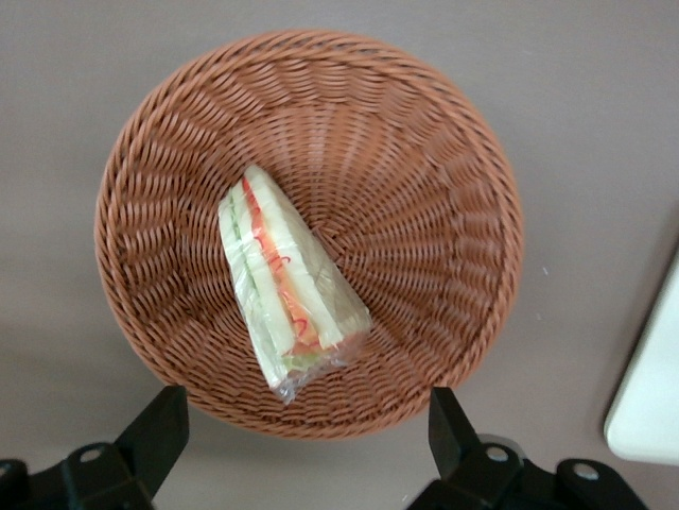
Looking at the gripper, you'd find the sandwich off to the left in this shot.
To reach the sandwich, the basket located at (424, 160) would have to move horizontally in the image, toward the left.
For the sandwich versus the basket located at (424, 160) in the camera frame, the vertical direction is down.
